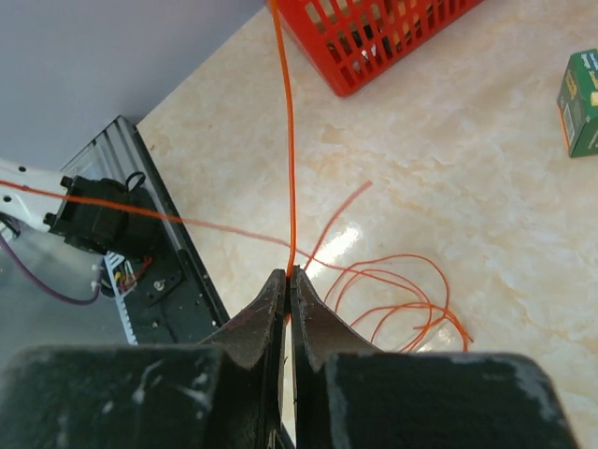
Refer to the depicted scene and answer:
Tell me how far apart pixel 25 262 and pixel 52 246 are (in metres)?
0.071

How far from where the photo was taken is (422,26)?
44.3 centimetres

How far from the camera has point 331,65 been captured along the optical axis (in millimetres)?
429

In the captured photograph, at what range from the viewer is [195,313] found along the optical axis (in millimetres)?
469

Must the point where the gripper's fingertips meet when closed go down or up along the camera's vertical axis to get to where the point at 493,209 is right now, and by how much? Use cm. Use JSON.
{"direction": "up", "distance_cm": 3.9}

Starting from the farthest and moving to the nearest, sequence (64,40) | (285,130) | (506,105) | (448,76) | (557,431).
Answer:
(64,40) > (285,130) > (448,76) > (506,105) > (557,431)

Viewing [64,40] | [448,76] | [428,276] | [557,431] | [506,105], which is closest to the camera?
[557,431]

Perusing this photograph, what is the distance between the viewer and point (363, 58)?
17.87 inches

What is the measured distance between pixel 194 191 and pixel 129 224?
0.111 metres

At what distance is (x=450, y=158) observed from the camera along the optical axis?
405mm

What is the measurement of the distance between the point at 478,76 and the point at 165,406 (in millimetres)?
493

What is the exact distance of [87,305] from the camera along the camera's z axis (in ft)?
1.846

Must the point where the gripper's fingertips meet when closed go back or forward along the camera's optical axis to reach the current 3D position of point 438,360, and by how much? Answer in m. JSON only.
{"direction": "back", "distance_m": 0.115}

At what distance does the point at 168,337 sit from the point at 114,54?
1.613 feet

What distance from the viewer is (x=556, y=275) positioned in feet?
1.066

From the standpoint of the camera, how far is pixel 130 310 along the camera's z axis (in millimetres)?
514

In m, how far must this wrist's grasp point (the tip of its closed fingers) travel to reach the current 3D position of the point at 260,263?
0.315

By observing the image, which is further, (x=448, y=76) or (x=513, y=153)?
(x=448, y=76)

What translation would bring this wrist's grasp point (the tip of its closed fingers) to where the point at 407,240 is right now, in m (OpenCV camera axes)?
(0.121, -0.006, 0.244)

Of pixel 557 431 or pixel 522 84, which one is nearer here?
pixel 557 431

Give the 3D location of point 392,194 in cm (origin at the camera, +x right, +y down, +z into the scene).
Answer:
(10.7, -3.8, 41.8)

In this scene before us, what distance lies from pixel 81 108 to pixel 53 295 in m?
0.334

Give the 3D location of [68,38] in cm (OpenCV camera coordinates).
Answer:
(-36.8, -30.2, 57.9)

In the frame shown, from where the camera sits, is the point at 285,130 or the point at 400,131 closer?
the point at 400,131

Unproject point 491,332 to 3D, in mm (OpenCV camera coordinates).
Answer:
(175, 95, 331)

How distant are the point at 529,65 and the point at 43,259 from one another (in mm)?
793

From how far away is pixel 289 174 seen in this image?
481mm
